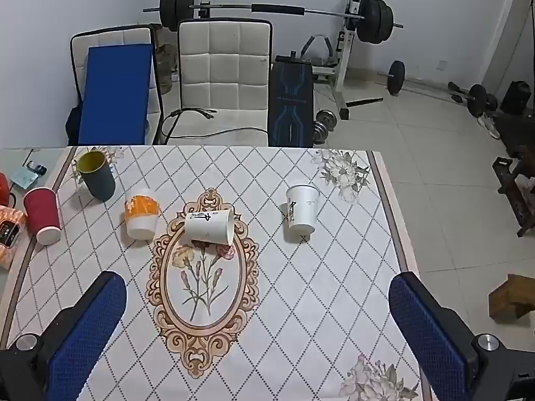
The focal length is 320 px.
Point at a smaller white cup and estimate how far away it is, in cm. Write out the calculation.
Pixel: (303, 197)
Edges: (302, 184), (302, 235)
Span in the image = 235 - 184 = 51 px
True span ~ 10.5 cm
Depth = focal length * true span / span in the image = 320 * 10.5 / 51 = 65.9 cm
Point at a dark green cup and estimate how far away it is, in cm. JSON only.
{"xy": [93, 166], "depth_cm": 65.4}
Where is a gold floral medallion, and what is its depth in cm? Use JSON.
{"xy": [201, 287], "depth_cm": 56.4}
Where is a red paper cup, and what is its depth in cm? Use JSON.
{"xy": [41, 201], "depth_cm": 58.2}
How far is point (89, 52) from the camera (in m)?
1.181
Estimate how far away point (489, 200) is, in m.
1.722
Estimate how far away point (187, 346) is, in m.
0.486
